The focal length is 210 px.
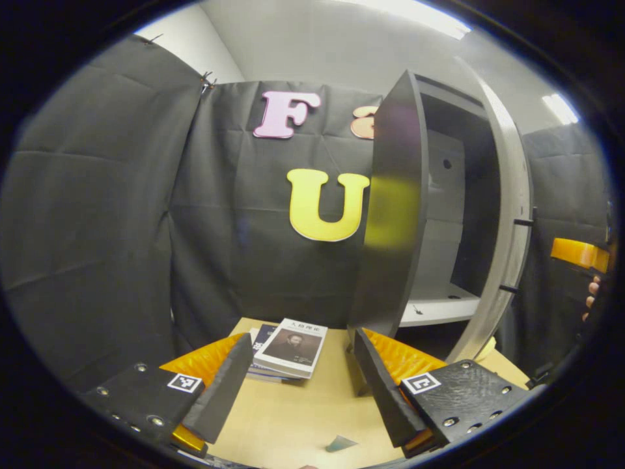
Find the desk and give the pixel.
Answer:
(305, 417)

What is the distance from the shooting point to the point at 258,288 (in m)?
0.829

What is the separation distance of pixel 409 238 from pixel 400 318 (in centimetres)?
17.8

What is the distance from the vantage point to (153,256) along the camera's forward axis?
63.0 cm

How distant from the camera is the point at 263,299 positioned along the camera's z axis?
838 mm

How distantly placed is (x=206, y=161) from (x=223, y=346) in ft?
2.864

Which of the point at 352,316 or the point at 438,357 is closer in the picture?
the point at 438,357

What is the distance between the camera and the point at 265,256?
32.08 inches

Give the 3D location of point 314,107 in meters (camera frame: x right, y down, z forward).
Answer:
(0.019, -0.698, 0.836)

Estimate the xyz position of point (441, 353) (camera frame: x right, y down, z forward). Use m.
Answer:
(0.425, 0.431, 0.468)

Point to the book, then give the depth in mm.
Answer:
(291,346), 543 mm

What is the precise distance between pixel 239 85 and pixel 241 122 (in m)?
0.327

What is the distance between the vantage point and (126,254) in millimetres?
507

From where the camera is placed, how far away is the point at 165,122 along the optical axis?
589mm

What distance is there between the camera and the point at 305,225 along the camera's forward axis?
80.8 cm

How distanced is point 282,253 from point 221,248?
254 millimetres

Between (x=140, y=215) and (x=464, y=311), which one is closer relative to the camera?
(x=464, y=311)

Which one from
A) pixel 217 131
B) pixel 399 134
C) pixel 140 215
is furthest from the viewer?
pixel 217 131

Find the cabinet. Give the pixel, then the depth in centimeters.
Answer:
[409,215], 36.5 centimeters

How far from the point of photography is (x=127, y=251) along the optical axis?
1.684ft
